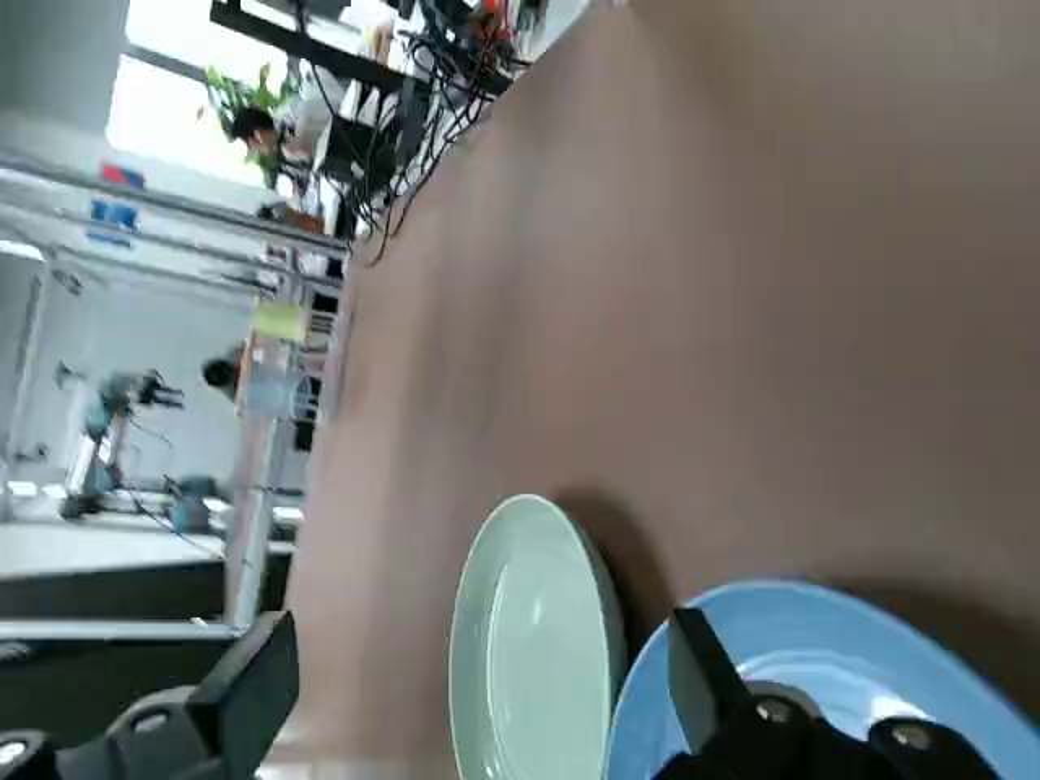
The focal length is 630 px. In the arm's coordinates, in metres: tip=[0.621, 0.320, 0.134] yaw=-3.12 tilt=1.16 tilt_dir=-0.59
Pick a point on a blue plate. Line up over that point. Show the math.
Blue plate: at (806, 637)
Spot straight below the gripper: (809, 626)
Error right in the image ≈ -0.006 m
Error up in the image ≈ -0.004 m
Image right, in the arm's axes = (cos(yaw), sin(yaw)) = (cos(-3.12), sin(-3.12)) = (-1.000, -0.022)
Image up, in the arm's axes = (-sin(yaw), cos(yaw)) = (0.022, -1.000)
Move = error right · image right + error up · image up = -0.006 · (-1.000, -0.022) + (-0.004) · (0.022, -1.000) = (0.006, 0.004) m
New position = tip + move = (0.621, 0.320) + (0.006, 0.004) = (0.627, 0.324) m
Distance to move = √(0.006² + 0.004²) = 0.007 m
Lined up before the move (within 0.02 m)? 0.007 < 0.02, so yes
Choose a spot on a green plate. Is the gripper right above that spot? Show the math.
Green plate: at (537, 667)
Spot straight below the gripper: (809, 626)
Error right in the image ≈ -0.216 m
Error up in the image ≈ -0.007 m
Image right, in the arm's axes = (cos(yaw), sin(yaw)) = (cos(-3.12), sin(-3.12)) = (-1.000, -0.022)
Image up, in the arm's axes = (-sin(yaw), cos(yaw)) = (0.022, -1.000)
Move = error right · image right + error up · image up = -0.216 · (-1.000, -0.022) + (-0.007) · (0.022, -1.000) = (0.216, 0.012) m
New position = tip + move = (0.621, 0.320) + (0.216, 0.012) = (0.837, 0.332) m
Distance to move = √(0.216² + 0.012²) = 0.216 m
Lined up (within 0.02 m)? 0.216 ≥ 0.02, so no
